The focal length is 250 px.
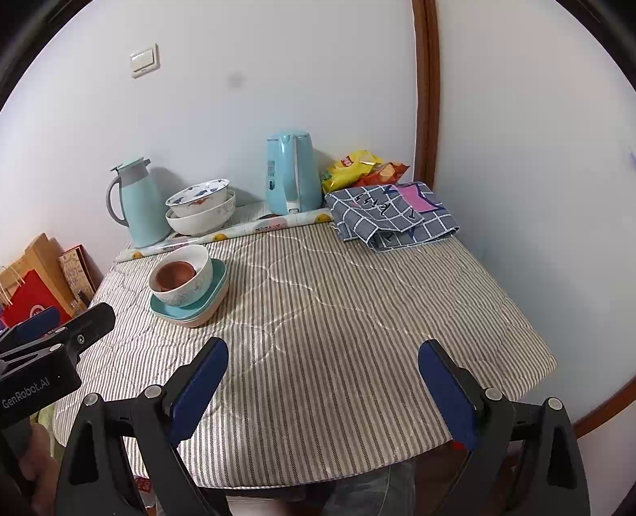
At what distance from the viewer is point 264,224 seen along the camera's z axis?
56.2 cm

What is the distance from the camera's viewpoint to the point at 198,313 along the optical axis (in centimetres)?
34.4

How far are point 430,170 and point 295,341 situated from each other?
69.3 cm

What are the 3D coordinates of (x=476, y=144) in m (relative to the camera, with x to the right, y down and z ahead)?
(0.403, -0.301, 0.497)

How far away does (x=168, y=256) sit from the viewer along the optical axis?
404mm

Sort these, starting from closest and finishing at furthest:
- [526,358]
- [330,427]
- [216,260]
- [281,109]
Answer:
[330,427] → [526,358] → [216,260] → [281,109]

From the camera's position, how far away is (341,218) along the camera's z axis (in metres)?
0.518

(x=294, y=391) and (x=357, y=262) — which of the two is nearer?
(x=294, y=391)

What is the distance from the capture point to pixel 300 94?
57.8 cm

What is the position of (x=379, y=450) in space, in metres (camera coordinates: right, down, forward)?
(0.067, 0.211, 0.206)

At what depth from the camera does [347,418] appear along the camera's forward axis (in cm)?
24.2

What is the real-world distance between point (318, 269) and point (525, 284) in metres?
0.476

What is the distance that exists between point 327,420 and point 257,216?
0.533 meters

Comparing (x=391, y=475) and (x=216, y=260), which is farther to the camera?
(x=216, y=260)

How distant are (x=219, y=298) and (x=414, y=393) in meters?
0.319

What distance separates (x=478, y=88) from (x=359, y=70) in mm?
334

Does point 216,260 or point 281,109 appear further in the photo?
point 281,109

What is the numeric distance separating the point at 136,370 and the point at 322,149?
70.1 centimetres

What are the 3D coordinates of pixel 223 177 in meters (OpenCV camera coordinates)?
(-0.277, -0.239, 0.665)

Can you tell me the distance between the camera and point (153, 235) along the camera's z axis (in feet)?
1.876

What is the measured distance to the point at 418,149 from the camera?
0.711 m

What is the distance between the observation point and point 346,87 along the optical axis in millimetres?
586

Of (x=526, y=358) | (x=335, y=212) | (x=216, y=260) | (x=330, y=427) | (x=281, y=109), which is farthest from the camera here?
(x=281, y=109)
